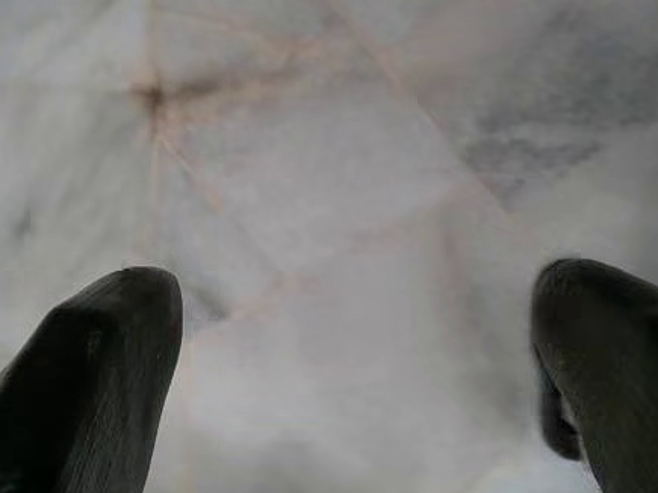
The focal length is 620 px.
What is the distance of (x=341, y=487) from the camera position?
26.41 inches

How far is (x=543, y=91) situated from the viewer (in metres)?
0.647

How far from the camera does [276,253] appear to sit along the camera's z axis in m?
0.684

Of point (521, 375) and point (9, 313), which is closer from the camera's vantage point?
point (521, 375)

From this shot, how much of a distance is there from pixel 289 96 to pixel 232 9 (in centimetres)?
12.3

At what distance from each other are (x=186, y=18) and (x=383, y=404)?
1.621 ft

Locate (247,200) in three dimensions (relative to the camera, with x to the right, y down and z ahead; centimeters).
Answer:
(-9.3, -5.2, 68.9)

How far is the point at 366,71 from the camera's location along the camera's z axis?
67.2 centimetres

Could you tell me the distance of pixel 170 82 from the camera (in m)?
0.711

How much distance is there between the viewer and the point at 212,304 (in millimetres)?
694

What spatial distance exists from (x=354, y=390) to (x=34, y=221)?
44.7 cm

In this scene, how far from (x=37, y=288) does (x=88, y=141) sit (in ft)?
0.632

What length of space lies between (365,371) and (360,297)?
0.081m

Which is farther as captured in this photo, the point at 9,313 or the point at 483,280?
the point at 9,313

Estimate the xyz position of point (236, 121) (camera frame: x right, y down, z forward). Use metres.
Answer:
(-0.105, -0.142, 0.693)

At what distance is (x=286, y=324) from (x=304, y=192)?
0.485 feet

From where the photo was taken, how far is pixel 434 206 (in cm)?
66.1

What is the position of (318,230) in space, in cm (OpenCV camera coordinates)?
(-1.2, -1.7, 67.8)

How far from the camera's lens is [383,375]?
66.6 centimetres

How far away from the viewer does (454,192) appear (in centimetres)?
65.8

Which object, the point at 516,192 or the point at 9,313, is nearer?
the point at 516,192
